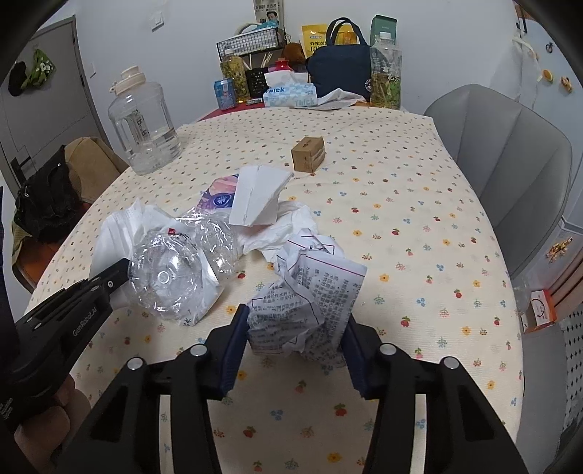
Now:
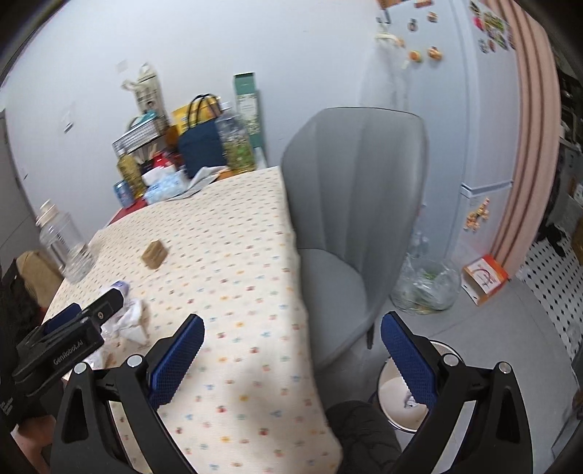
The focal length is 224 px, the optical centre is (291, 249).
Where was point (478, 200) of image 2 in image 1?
[565, 234]
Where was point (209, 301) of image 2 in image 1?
[425, 240]
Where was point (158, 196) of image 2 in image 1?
[281, 100]
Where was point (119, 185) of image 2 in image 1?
[222, 82]
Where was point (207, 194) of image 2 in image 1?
[352, 114]
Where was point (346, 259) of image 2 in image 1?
hidden
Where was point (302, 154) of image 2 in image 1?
[450, 116]
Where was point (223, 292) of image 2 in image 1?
[441, 234]
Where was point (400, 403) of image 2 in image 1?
hidden
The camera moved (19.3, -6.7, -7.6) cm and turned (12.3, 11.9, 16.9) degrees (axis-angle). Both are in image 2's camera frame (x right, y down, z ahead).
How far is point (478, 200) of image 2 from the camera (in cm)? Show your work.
In image 1: (565, 234)
Lens distortion: too large to triangulate
Estimated depth: about 68.8 cm
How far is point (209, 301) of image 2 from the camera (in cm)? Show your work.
In image 1: (425, 240)
Lens distortion: too large to triangulate
Estimated depth: about 28.0 cm
